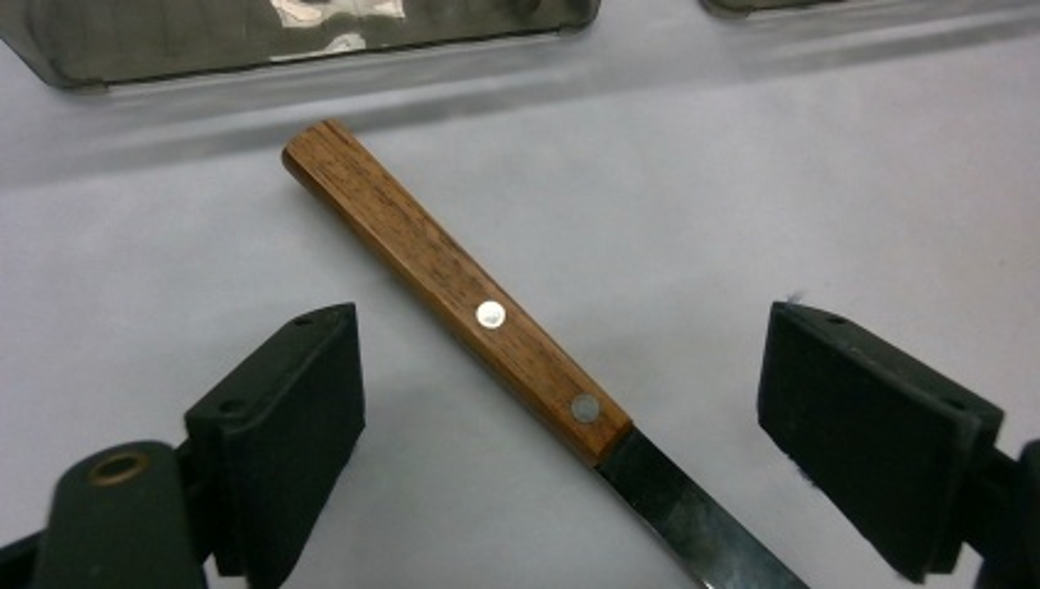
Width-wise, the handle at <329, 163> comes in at 13 mm.
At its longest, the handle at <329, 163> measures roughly 96 mm.
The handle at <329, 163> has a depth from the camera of 120 mm.
